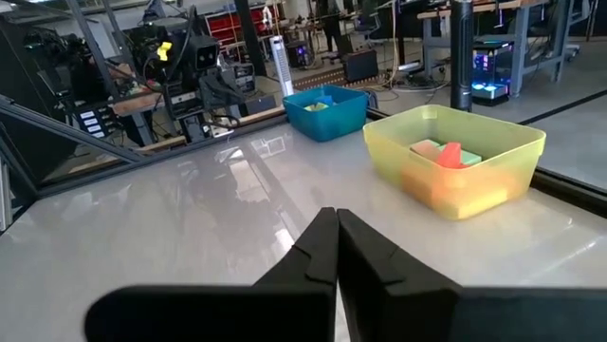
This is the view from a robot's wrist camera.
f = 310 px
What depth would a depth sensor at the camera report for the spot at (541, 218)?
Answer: From the lens, the spot at (541, 218) is about 11.2 inches away.
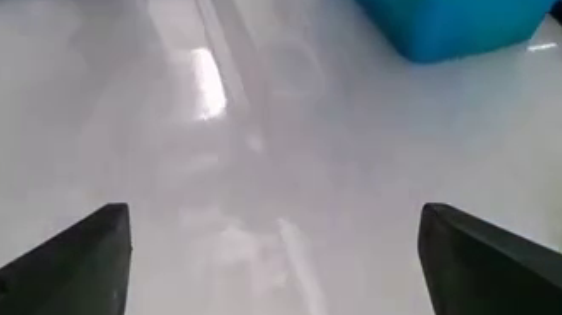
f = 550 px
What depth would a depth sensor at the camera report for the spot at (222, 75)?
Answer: From the lens, the spot at (222, 75) is about 16.3 inches away.
